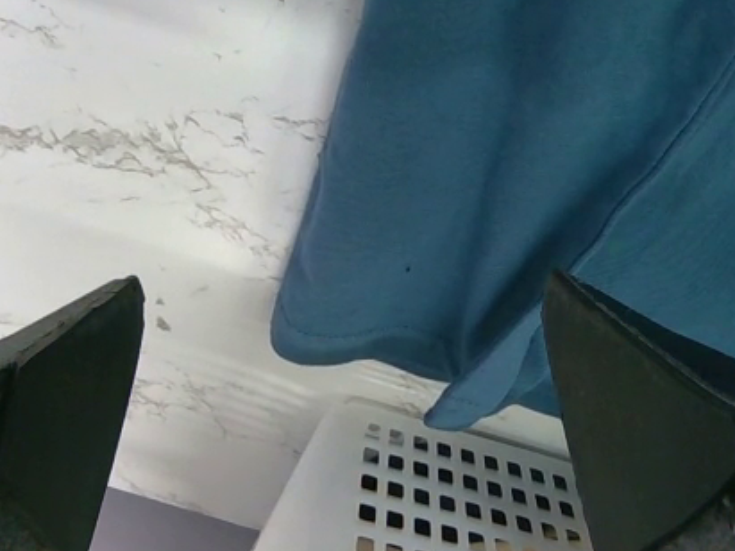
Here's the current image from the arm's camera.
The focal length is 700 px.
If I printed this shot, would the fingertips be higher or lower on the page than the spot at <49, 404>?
Higher

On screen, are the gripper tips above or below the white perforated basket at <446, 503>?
Above

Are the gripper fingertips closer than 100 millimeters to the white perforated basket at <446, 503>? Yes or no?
No

